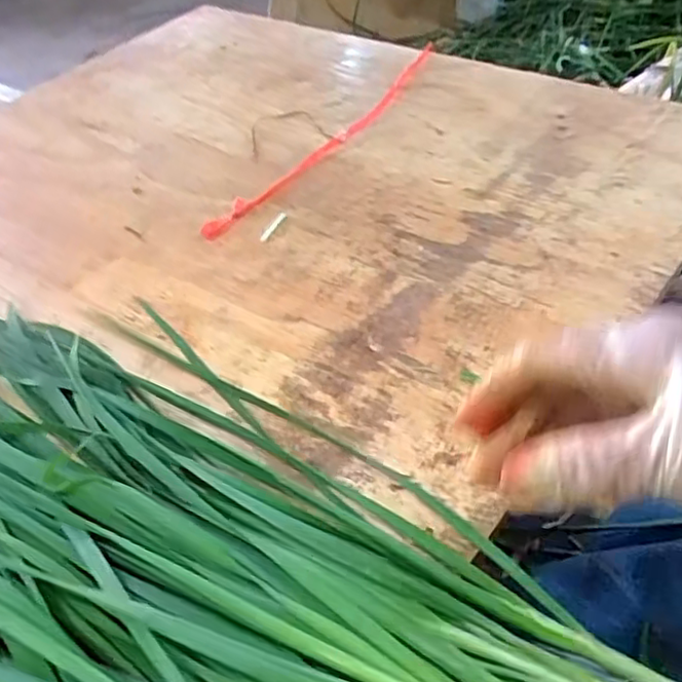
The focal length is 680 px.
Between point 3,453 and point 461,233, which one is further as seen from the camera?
point 461,233

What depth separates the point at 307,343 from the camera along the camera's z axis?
1.262 feet

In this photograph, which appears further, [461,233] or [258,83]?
[258,83]

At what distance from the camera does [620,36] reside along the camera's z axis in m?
1.401

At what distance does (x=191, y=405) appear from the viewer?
1.148ft

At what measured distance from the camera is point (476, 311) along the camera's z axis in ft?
1.280

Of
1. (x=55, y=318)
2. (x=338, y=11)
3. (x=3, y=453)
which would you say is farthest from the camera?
(x=338, y=11)

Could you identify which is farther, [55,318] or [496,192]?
[496,192]

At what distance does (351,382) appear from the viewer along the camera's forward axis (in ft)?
1.184

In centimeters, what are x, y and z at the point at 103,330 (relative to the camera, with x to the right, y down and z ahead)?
(-14.1, -0.6, 40.6)

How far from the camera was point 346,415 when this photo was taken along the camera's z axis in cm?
34.5

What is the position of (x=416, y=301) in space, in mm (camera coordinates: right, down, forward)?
(44, -23, 399)

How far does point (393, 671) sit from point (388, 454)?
0.126 meters

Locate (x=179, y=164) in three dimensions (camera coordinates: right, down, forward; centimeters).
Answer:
(-12.6, -13.8, 53.5)

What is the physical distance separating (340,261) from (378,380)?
104mm

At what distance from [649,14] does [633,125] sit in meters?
1.125

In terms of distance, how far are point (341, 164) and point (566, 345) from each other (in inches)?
12.42

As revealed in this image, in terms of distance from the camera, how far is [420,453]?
1.065 feet

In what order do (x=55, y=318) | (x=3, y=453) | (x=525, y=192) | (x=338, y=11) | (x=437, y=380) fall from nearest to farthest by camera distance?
(x=3, y=453) < (x=437, y=380) < (x=55, y=318) < (x=525, y=192) < (x=338, y=11)

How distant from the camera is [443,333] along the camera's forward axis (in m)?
0.381

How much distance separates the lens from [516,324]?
38.0 centimetres

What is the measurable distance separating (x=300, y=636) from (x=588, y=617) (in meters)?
0.185

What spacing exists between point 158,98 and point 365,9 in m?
1.265
